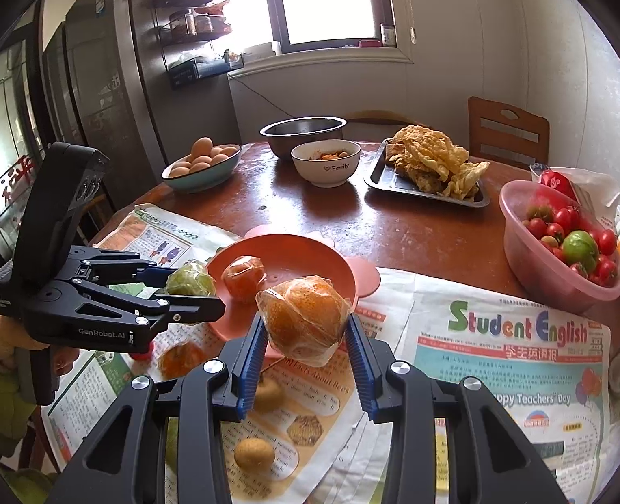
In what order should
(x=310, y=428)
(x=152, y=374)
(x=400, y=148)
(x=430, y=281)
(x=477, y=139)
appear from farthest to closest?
(x=477, y=139) > (x=400, y=148) > (x=430, y=281) > (x=152, y=374) > (x=310, y=428)

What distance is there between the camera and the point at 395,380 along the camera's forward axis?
7.1 centimetres

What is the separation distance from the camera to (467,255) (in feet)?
0.824

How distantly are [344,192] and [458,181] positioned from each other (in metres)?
0.182

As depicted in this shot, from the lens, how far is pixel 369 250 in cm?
27.8

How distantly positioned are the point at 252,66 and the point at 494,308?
1.350 meters

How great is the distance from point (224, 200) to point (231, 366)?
0.379 metres

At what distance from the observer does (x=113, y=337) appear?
0.299ft

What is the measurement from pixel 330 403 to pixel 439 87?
4.098ft

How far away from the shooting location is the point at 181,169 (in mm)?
450

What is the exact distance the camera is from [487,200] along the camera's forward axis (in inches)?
11.89

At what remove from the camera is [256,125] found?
46.29 inches

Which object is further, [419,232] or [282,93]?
[282,93]

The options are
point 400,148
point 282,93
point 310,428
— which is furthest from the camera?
point 282,93

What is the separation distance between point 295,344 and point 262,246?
0.185m

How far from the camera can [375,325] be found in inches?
7.92

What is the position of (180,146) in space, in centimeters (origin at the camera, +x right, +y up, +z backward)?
(-51.7, 42.8, -84.0)

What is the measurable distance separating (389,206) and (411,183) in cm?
8.9

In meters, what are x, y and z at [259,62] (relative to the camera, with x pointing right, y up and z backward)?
(-0.247, 0.947, -0.962)

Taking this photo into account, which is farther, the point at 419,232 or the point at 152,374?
the point at 419,232

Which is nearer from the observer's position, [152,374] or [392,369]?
[392,369]

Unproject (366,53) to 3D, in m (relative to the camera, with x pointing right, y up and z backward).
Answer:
(0.259, 0.896, -0.838)

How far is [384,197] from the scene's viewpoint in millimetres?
362
